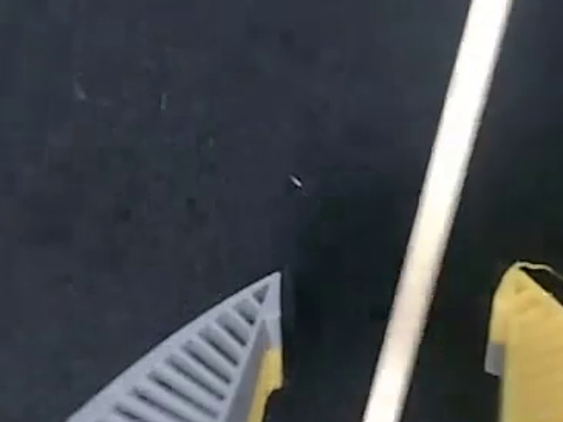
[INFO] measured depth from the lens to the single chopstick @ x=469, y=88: 117 millimeters
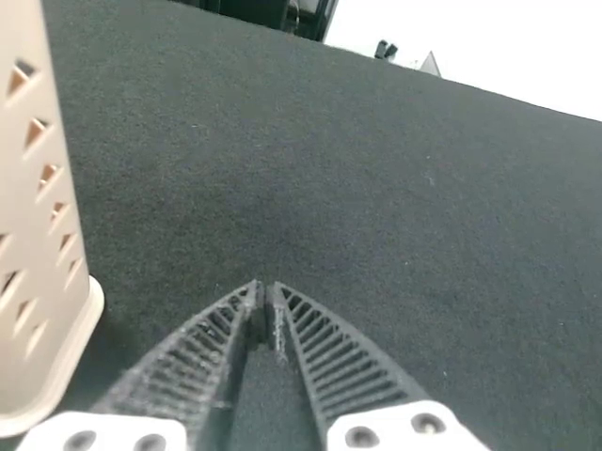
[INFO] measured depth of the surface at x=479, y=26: 1288 millimeters
